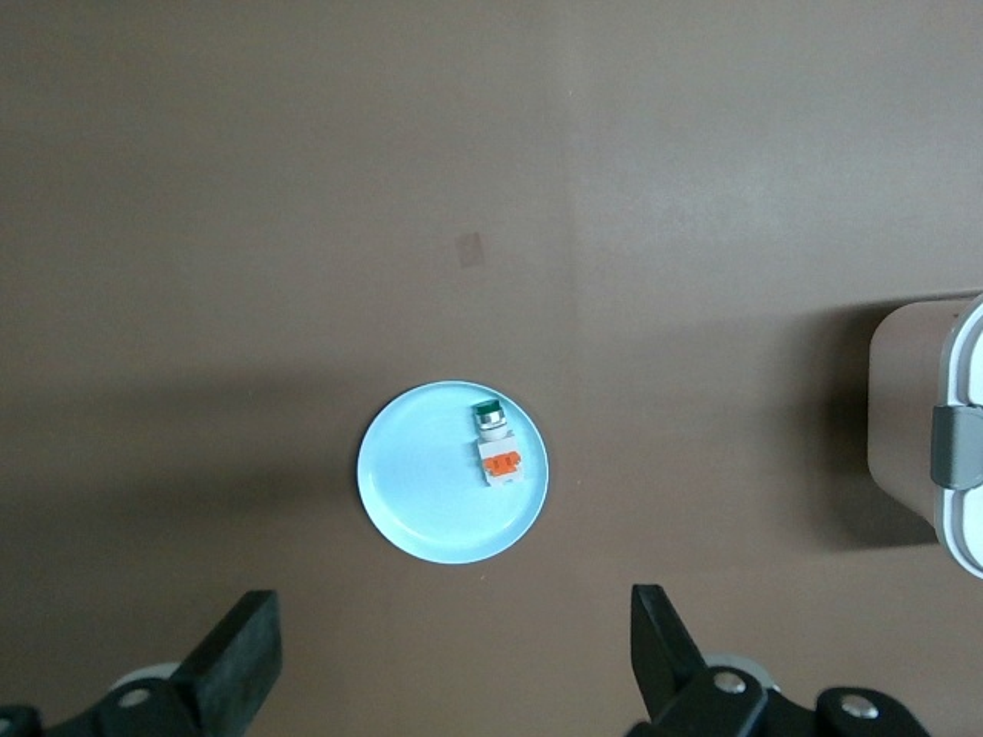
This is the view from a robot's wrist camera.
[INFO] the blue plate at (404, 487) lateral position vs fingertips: Left: 8.1 cm
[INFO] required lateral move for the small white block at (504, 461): Right
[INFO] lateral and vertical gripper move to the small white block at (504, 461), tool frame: Right: 1.7 cm and down: 5.3 cm
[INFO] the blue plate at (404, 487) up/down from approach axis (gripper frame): Down: 8.6 cm
